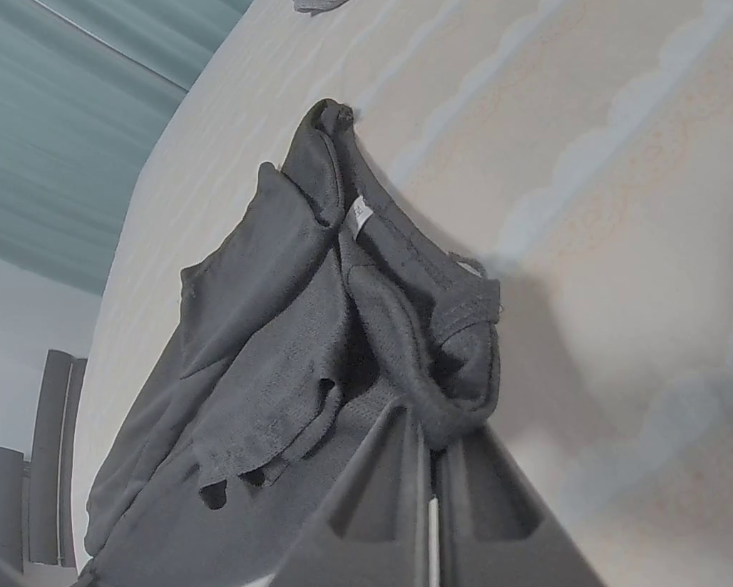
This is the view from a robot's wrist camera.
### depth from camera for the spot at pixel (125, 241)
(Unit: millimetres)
roughly 957 millimetres

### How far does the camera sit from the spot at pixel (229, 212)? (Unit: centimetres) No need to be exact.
roughly 33 centimetres

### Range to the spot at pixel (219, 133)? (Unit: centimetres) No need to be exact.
roughly 47 centimetres

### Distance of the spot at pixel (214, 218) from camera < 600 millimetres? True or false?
true

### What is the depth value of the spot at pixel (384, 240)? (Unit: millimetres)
roughly 148 millimetres

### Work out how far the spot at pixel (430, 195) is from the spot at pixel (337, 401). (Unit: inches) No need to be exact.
roughly 4 inches

